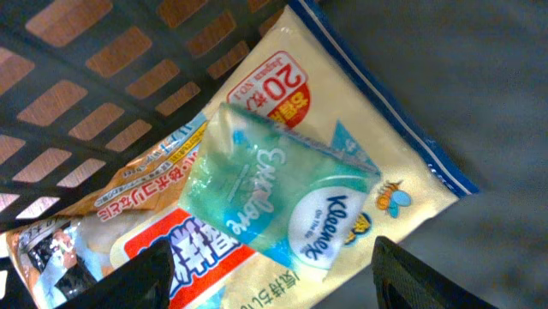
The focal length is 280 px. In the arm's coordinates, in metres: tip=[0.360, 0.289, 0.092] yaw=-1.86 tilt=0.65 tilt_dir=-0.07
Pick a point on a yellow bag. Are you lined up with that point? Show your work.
Yellow bag: pixel (409, 161)
Spot straight below the gripper: (278, 246)
Offset right in the picture: about 0.062 m
Offset up in the picture: about 0.038 m
Picture right, in the arm's axes = (cos(yaw), sin(yaw)) = (cos(-1.86), sin(-1.86)) = (-0.285, -0.958)
Picture up, in the arm's axes = (-sin(yaw), cos(yaw)) = (0.958, -0.285)
Move = offset right * picture right + offset up * picture up = 0.062 * (-0.285, -0.958) + 0.038 * (0.958, -0.285) = (0.019, -0.070) m
Target = tip + move = (0.360, 0.289) + (0.019, -0.070) = (0.379, 0.219) m
Distance to move = sqrt(0.019^2 + (-0.070)^2) = 0.073 m
Lined up (within 0.02 m)? 0.073 >= 0.02, so no
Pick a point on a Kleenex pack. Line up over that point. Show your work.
Kleenex pack: pixel (282, 197)
Spot straight below the gripper: (278, 246)
Offset right in the picture: about 0.003 m
Offset up in the picture: about 0.020 m
Picture right, in the arm's axes = (cos(yaw), sin(yaw)) = (cos(-1.86), sin(-1.86)) = (-0.285, -0.958)
Picture up, in the arm's axes = (-sin(yaw), cos(yaw)) = (0.958, -0.285)
Move = offset right * picture right + offset up * picture up = 0.003 * (-0.285, -0.958) + 0.020 * (0.958, -0.285) = (0.018, -0.009) m
Target = tip + move = (0.360, 0.289) + (0.018, -0.009) = (0.378, 0.280) m
Distance to move = sqrt(0.018^2 + (-0.009)^2) = 0.02012 m
Lined up to begin with (within 0.02 m)? 0.02012 >= 0.02, so no
